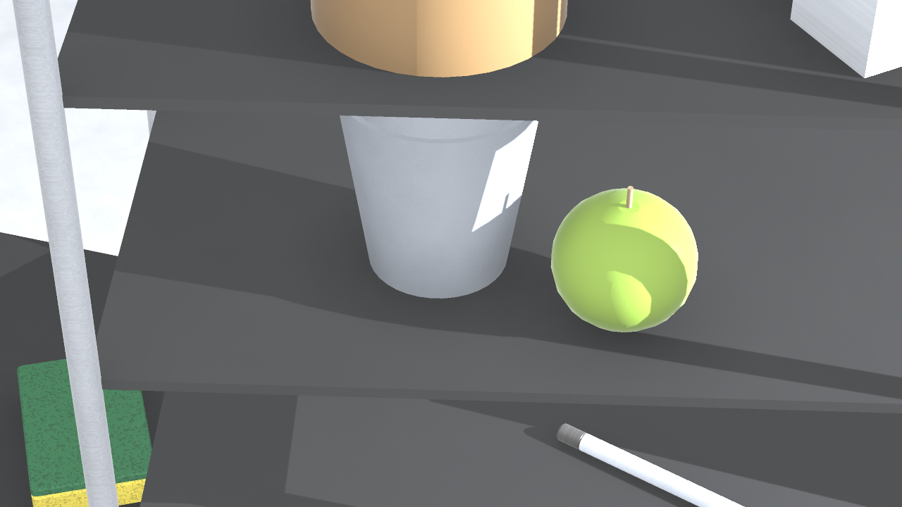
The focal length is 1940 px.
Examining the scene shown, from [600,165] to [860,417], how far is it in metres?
0.21

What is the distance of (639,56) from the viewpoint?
763mm

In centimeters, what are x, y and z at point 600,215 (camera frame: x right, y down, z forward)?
(6.4, -1.6, 82.8)

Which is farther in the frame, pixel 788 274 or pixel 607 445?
pixel 607 445

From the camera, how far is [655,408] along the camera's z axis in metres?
1.03

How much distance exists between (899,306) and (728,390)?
10.1 cm

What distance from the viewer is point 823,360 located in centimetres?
84.3

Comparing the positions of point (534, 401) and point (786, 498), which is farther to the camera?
point (786, 498)

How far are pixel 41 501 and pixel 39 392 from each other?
0.283 feet

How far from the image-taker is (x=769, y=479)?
991 mm

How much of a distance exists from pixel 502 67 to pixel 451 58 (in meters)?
0.02

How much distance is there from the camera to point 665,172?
3.114 feet

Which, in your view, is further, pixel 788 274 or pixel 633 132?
pixel 633 132

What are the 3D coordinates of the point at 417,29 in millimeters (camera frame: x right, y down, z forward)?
(-13, -85, 737)

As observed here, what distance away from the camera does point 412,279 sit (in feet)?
2.84

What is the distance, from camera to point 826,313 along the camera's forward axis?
86.8 centimetres

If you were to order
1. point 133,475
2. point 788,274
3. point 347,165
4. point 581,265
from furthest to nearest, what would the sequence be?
point 133,475 → point 347,165 → point 788,274 → point 581,265

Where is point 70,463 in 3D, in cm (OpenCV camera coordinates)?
(-22.9, 12.7, 117.0)

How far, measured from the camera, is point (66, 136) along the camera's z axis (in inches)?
29.42

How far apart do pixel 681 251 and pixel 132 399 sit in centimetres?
49.7

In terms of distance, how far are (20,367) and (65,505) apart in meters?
0.11

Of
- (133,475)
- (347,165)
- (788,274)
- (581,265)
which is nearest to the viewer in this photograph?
(581,265)

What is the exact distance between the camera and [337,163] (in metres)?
0.95
